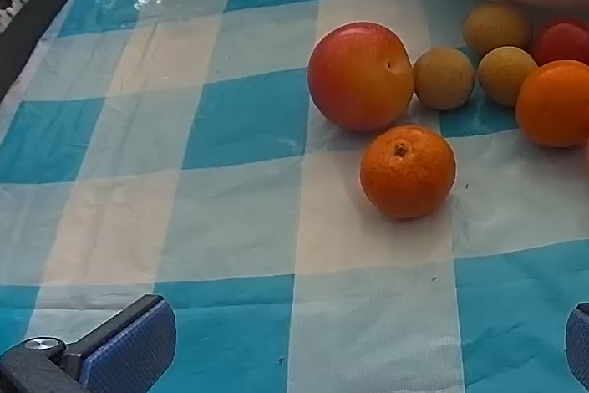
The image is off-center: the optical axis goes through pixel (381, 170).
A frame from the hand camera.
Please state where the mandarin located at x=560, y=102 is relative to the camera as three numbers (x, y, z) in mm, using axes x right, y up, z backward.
(67, 23, -221)
